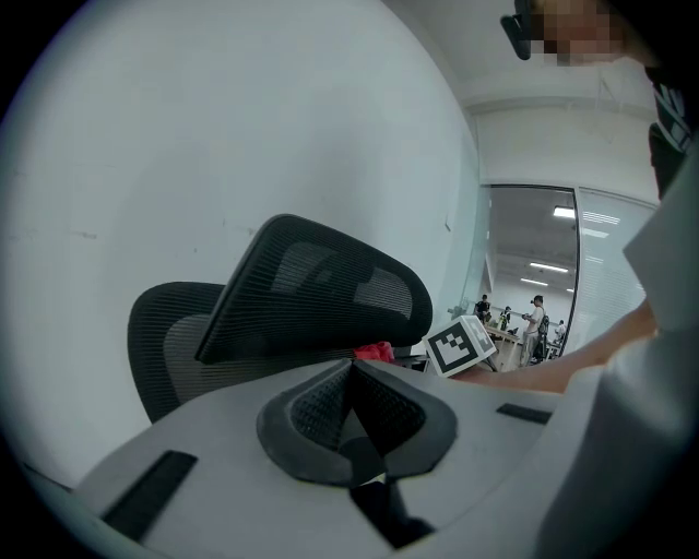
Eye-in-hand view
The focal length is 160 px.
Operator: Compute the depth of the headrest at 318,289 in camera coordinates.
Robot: Close to 19.2 cm.
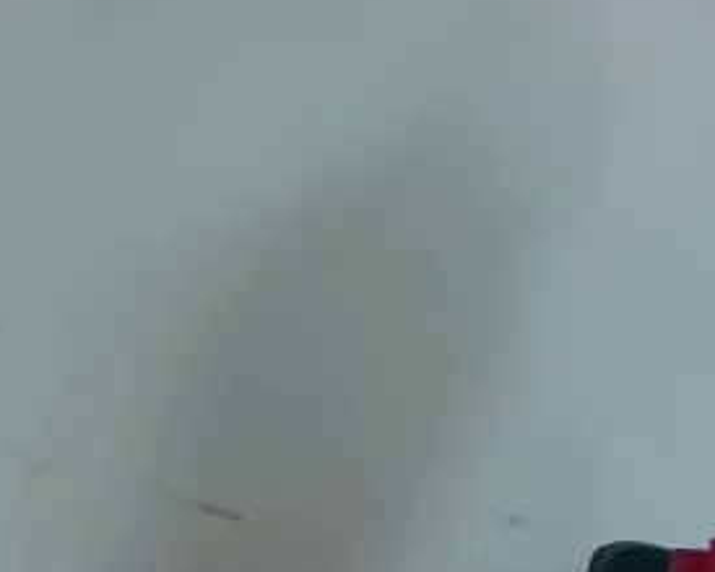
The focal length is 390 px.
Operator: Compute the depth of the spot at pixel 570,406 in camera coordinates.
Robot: Close to 35.9 cm.
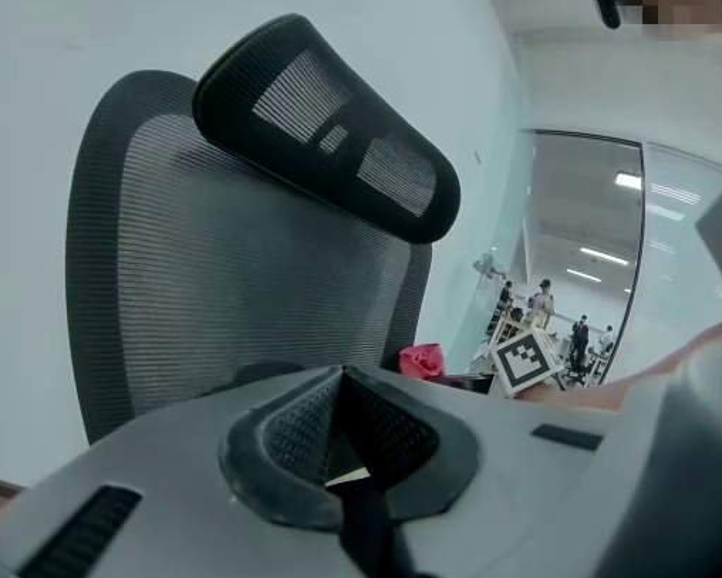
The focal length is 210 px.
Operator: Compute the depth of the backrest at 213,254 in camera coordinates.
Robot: Close to 16.9 cm.
